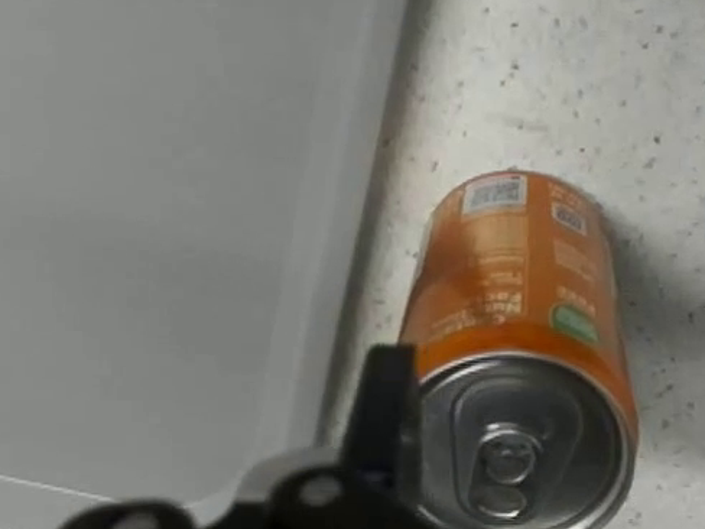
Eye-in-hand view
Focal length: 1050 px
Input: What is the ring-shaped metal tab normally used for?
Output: Opening the can
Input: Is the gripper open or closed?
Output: It's hard to tell, because only part of the gripper is in view.
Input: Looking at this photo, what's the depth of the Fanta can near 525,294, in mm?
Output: 231 millimeters
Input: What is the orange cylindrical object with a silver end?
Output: A drink can
